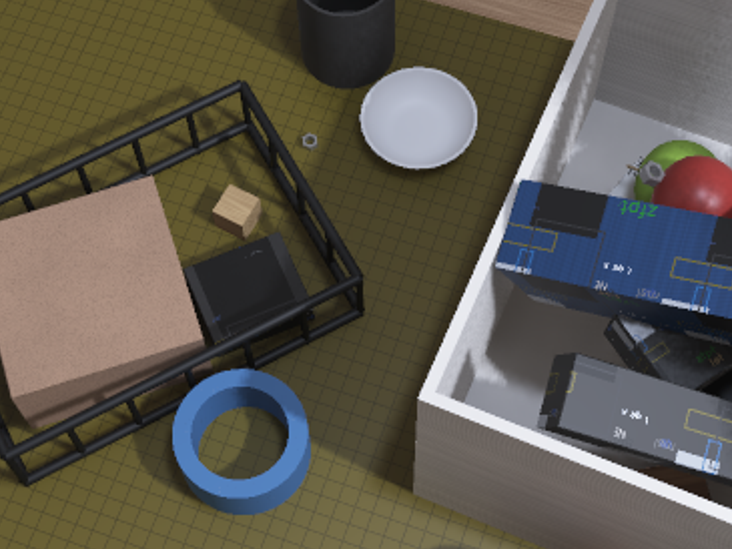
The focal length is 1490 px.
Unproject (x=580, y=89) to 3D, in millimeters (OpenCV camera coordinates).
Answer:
(165, -143, 1160)

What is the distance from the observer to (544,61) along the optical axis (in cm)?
133.5

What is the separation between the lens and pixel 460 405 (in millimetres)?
968

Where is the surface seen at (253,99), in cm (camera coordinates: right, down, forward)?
(-9.3, -14.5, 123.5)

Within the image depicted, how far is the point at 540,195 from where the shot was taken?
3.328 feet

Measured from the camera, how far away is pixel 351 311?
122.5cm

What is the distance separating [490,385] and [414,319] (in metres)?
0.09

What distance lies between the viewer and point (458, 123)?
130.0 centimetres

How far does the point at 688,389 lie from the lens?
996 millimetres

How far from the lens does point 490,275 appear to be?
1033mm

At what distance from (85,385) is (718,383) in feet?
1.65

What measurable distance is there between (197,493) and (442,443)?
231 millimetres

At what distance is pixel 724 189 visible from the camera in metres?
1.10

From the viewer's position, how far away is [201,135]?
1.31 metres

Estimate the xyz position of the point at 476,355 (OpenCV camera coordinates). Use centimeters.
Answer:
(8.5, 6.3, 115.2)

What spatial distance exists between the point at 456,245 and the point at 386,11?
0.671ft
